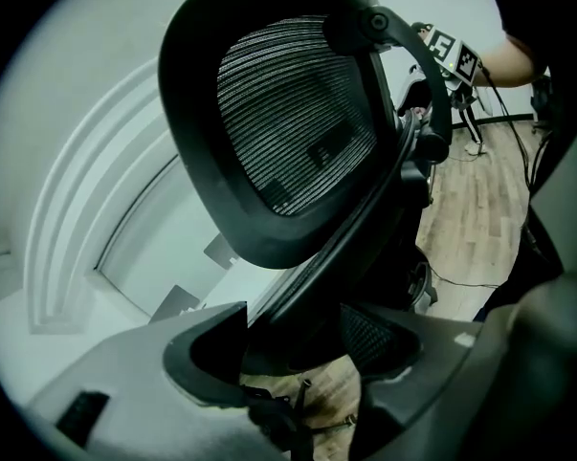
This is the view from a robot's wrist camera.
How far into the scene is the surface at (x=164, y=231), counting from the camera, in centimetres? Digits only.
104.6
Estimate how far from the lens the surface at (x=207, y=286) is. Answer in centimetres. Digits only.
106.0
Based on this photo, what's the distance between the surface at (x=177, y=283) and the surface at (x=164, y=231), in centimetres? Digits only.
47.1
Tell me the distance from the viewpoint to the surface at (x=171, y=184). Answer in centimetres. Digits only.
104.2
